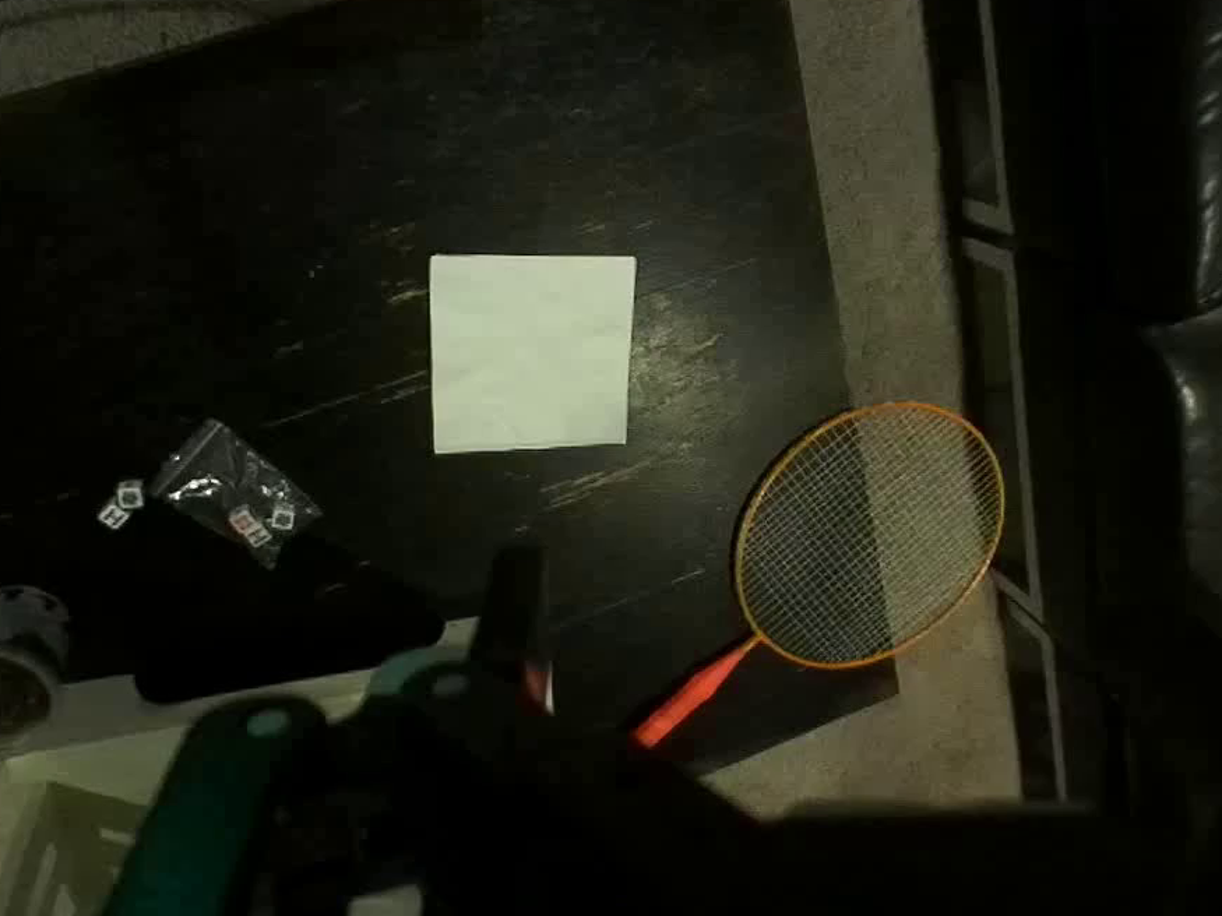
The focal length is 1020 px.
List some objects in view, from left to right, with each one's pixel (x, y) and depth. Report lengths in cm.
- clear plastic bag: [215, 478], 82.6 cm
- white paper napkin: [528, 352], 85.8 cm
- orange badminton racket: [873, 527], 106.2 cm

